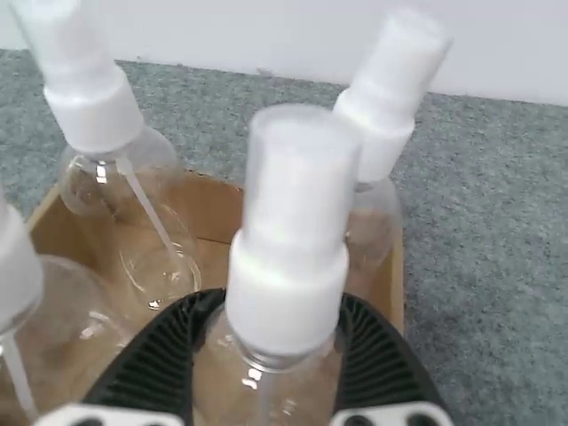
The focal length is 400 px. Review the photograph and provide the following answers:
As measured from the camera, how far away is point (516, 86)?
1.088 ft

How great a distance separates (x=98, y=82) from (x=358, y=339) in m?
0.095

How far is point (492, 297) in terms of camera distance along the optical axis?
0.719ft

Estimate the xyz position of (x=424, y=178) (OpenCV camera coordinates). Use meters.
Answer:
(0.090, -0.024, 0.273)

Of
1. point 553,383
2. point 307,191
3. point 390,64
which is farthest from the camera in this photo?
point 553,383

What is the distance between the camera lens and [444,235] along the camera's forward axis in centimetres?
24.3

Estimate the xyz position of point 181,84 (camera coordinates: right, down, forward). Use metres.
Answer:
(-0.088, -0.102, 0.317)

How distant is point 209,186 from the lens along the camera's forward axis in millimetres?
194

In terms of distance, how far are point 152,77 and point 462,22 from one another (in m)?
0.240

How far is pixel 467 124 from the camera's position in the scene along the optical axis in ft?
1.034

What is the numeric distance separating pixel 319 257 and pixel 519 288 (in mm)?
203

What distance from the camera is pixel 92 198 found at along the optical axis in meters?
0.134

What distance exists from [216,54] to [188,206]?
173 mm

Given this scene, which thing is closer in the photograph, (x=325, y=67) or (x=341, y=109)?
(x=341, y=109)

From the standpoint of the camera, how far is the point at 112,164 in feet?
0.406

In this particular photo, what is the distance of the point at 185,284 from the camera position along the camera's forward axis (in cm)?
20.4

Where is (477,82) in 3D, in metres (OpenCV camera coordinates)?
(0.152, -0.108, 0.331)

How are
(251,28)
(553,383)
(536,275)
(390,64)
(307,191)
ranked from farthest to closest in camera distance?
(251,28), (536,275), (553,383), (390,64), (307,191)

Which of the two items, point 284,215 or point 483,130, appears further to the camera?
point 483,130

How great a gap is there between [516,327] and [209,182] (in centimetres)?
17.4

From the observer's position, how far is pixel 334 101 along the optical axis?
1.054 feet

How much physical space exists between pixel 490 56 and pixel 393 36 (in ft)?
0.882

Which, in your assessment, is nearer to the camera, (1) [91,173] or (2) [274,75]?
(1) [91,173]
